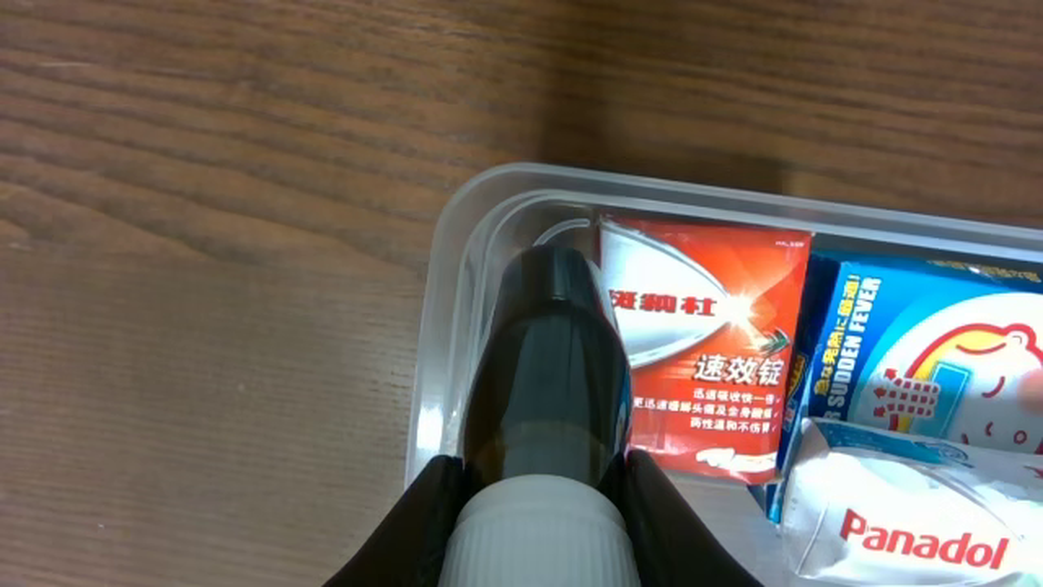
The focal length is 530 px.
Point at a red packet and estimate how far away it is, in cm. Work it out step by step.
Location: (704, 282)
Edge pixels: (682, 470), (706, 225)
Size in pixels = sqrt((706 - 682)**2 + (470 - 225)**2) = 246 px
Physical size ~ 8.4 cm
Distance from the camera = focal length * physical size / size in pixels = 530 * 8.4 / 246 = 18.1 cm
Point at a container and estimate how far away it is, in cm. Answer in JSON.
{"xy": [527, 204], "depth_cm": 20.7}
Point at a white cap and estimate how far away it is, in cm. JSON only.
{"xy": [541, 537], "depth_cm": 7.0}
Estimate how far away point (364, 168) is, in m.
0.208
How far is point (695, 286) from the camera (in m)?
0.172
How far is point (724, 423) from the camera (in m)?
0.179
